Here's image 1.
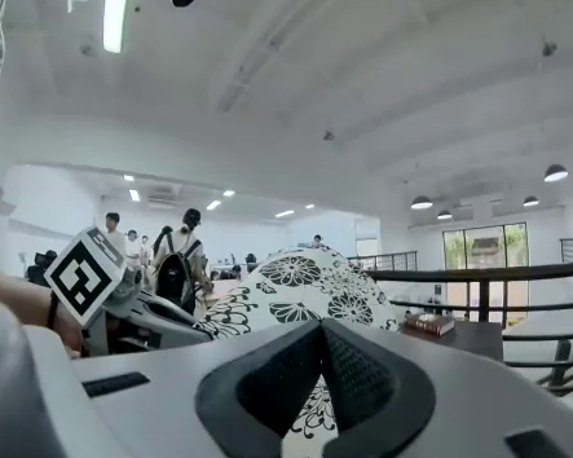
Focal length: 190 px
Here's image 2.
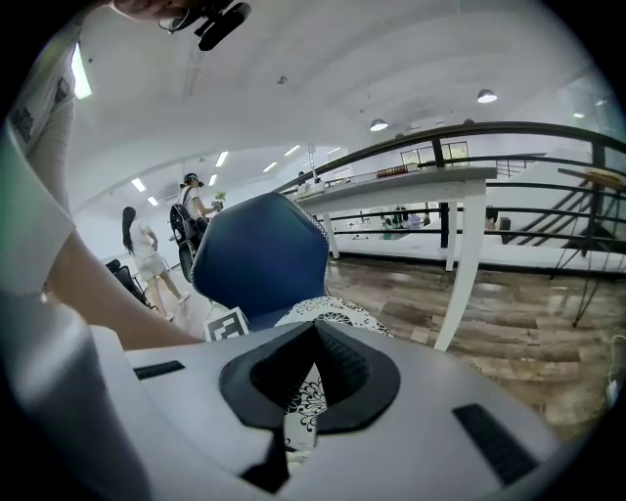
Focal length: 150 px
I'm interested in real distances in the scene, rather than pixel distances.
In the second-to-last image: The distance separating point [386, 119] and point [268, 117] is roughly 2.32m.
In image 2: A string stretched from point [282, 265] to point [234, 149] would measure 3.20m.
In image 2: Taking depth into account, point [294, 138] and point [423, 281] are 4.16m apart.
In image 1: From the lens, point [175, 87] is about 2.44m away.
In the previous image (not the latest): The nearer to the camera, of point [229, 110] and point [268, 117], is point [229, 110].
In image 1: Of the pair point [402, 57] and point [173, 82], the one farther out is point [173, 82].
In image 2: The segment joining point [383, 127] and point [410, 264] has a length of 4.35m.
